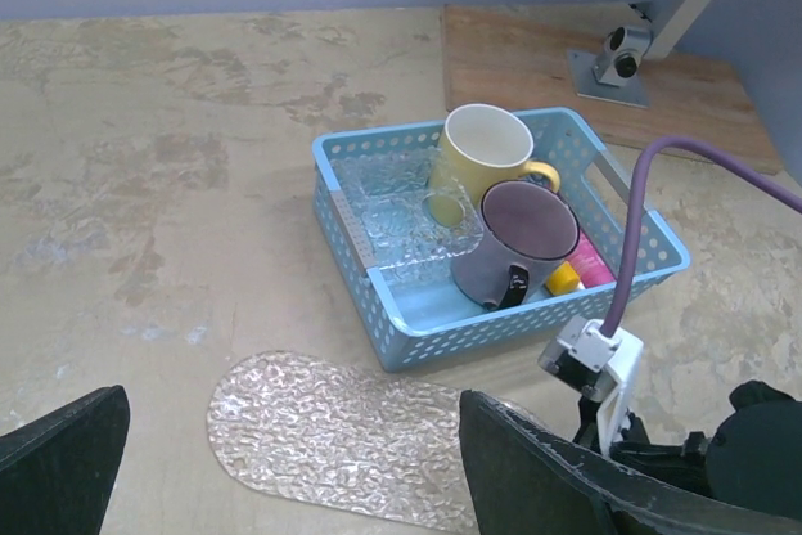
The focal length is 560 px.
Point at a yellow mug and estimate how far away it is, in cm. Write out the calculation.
Pixel: (487, 144)
Endpoints: (431, 174), (533, 141)
Apparent span = sqrt((533 - 431)^2 + (174 - 141)^2) = 107 px
Actual span: about 9.5 cm
Depth = focal length * actual span / apparent span = 560 * 9.5 / 107 = 49.7 cm
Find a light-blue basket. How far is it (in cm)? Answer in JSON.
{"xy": [427, 337], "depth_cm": 41.7}
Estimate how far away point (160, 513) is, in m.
0.390
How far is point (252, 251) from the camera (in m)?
0.519
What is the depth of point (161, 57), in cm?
64.5
